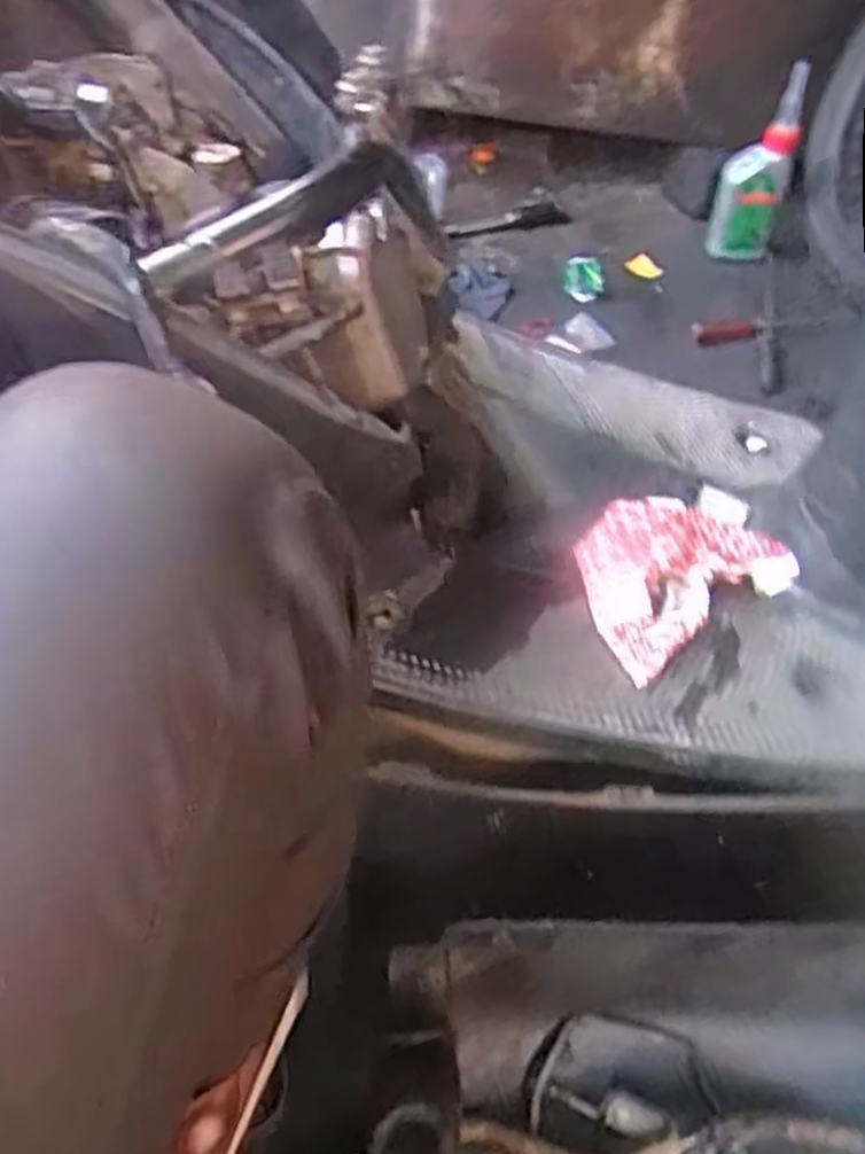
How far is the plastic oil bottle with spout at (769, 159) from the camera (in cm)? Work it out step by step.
Edge pixels: (796, 61), (736, 262)
True size ≈ 32.0 cm
Size in the image = sqrt((796 - 736)^2 + (262 - 61)^2) = 210 px
Focal length ≈ 900 px
Depth = focal length * true size / size in the image = 900 * 32.0 / 210 = 137.1 cm
